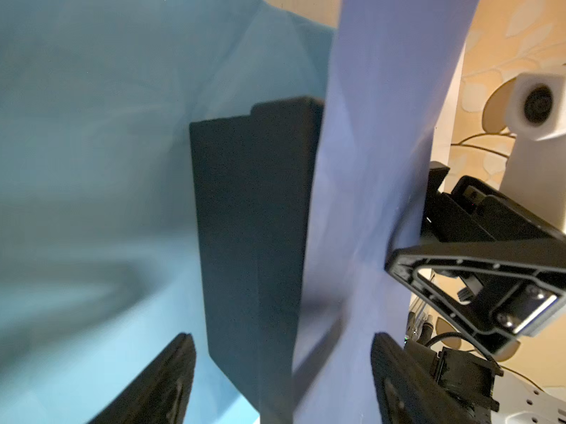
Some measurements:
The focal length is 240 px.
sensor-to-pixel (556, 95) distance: 145 millimetres.
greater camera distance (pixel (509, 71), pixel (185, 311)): Pixel (509, 71).
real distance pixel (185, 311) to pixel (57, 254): 63 millimetres.
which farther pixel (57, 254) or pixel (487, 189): Pixel (487, 189).
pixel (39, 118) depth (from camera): 78 millimetres.
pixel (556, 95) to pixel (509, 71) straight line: 542 millimetres.
